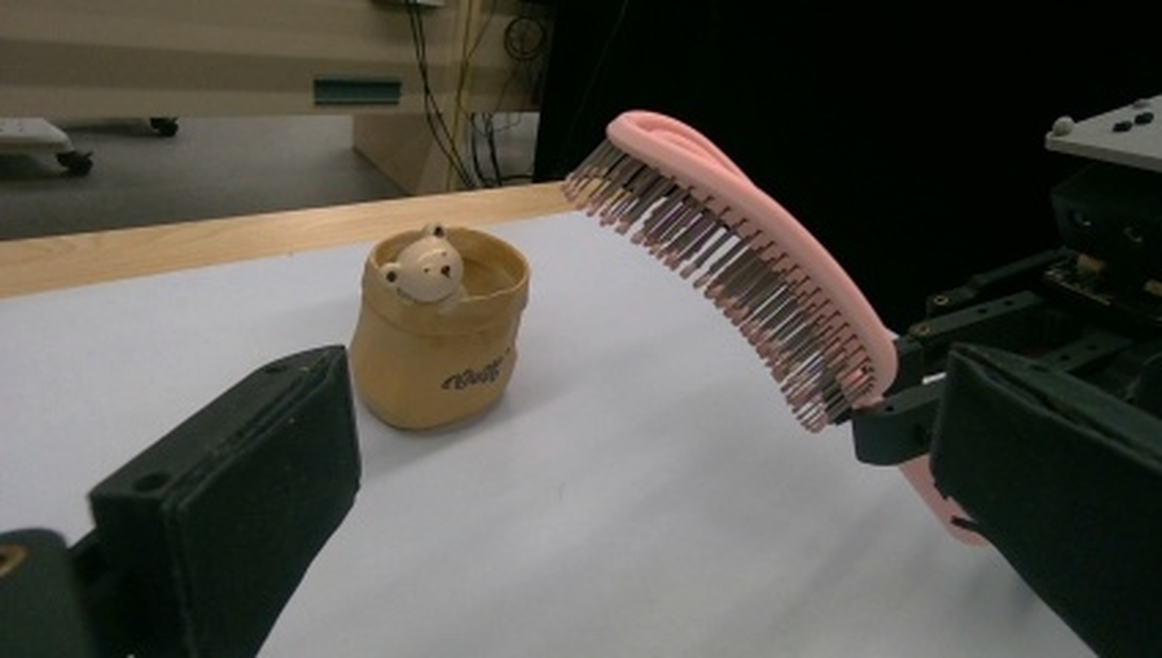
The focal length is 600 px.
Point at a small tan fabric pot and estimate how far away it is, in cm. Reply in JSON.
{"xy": [439, 330], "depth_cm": 26.1}
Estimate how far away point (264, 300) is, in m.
0.35
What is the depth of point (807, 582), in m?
0.28
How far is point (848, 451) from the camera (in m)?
0.36
